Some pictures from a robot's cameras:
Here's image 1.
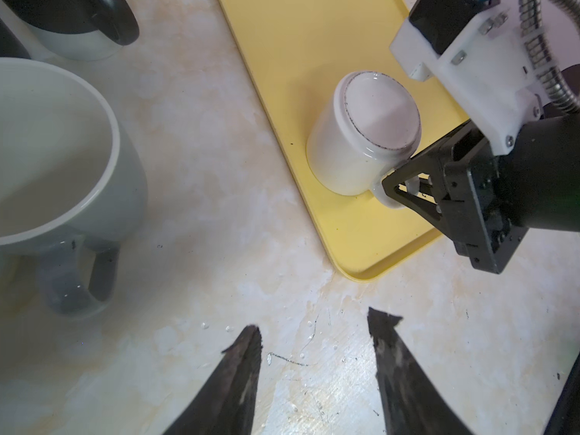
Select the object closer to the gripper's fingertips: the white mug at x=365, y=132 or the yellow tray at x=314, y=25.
the white mug
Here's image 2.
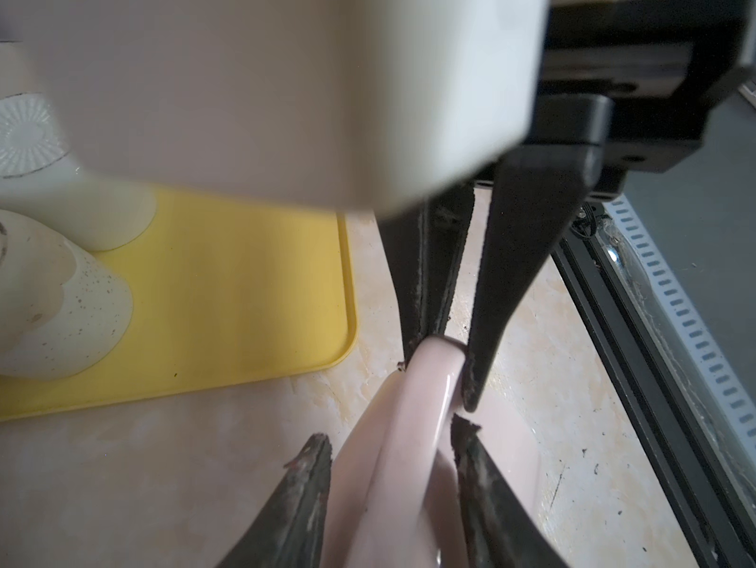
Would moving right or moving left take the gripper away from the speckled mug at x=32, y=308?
right
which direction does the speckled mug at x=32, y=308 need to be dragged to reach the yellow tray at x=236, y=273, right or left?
right
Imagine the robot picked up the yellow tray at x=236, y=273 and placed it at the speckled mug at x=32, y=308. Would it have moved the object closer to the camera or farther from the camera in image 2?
closer
